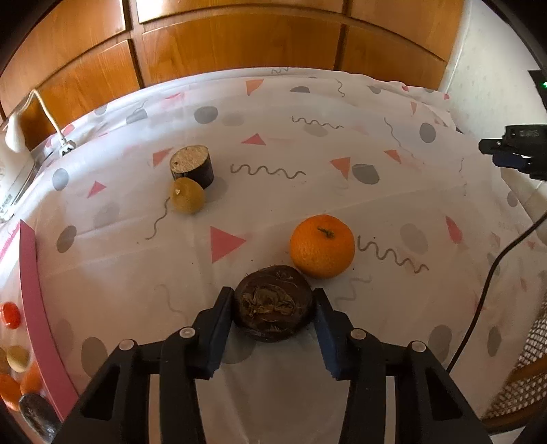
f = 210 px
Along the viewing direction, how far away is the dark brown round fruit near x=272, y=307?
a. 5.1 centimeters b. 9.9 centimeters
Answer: b
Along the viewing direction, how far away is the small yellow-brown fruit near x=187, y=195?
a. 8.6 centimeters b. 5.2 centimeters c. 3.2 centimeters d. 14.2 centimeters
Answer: d
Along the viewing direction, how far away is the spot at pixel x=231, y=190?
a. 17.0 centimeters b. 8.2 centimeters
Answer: a
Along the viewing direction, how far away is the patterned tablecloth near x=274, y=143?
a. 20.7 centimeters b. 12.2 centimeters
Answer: a
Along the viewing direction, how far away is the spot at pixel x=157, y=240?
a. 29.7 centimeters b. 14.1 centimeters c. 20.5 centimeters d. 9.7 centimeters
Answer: b
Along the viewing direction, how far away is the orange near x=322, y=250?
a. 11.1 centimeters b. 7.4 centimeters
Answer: a
